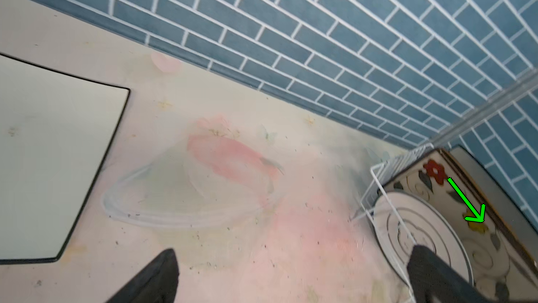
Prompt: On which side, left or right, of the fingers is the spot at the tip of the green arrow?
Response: Right

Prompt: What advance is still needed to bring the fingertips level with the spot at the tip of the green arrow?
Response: 18.5 centimetres

